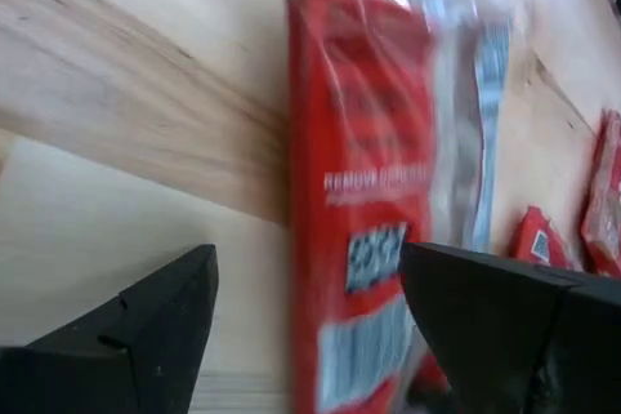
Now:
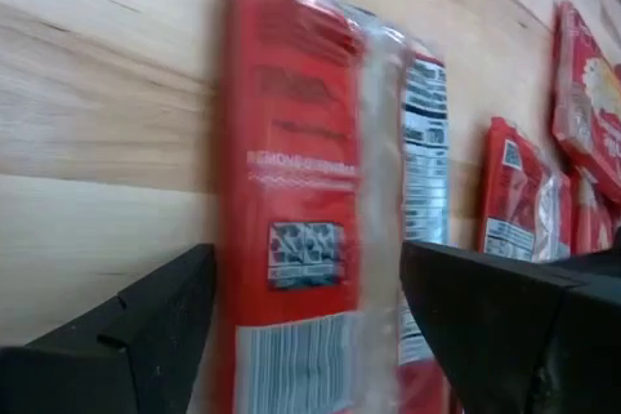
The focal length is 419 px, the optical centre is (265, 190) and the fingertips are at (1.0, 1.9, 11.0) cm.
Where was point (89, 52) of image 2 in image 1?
[203, 78]
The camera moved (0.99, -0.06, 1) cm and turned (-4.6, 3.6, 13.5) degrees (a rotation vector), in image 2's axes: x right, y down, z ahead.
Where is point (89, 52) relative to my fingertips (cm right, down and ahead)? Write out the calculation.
Match in image 1: (203, 78)
Lens distortion: small
Without the rotation = (203, 78) rotated by (4.6, -3.6, -13.5) degrees = (145, 61)
Shift in x = 145 − 89 = 56 px
Pixels from centre = 145 − 265 = -120 px
Depth = (focal length × move right − pixels from centre × move ahead) / shift = (419 × 0.99 − (-120) × 1) / 56 = (414.81 − (-120)) / 56 = 534.81 / 56 = 9.6 cm
Right of the camera = (x − centre x) × depth / focal length = (89 − 265) × 9.6 / 419 = -4.0 cm
Down from the camera = (y − centre y) × depth / focal length = (52 − 190) × 9.6 / 419 = -3.2 cm
From the fingertips = (right, down, depth) − fingertips = (-4.0, -3.2, 9.6) − (1.0, 1.9, 11.0) = (-5.0, -5.1, -1.4) cm
Between the fingers? no
